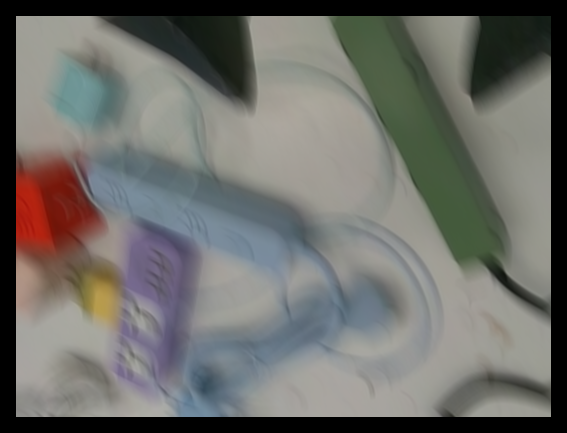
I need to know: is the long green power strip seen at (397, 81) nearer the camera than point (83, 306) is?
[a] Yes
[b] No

a

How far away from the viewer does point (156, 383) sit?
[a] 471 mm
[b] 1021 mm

a

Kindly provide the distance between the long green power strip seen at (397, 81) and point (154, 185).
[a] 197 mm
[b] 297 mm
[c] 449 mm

a

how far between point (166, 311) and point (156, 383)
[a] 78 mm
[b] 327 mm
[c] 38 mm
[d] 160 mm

a

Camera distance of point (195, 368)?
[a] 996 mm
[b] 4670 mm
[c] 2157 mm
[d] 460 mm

d

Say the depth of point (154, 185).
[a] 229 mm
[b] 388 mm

b

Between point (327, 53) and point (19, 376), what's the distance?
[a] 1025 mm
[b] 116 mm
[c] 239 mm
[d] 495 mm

d

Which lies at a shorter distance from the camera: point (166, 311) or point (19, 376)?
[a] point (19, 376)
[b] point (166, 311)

b

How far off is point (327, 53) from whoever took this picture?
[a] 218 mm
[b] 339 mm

b

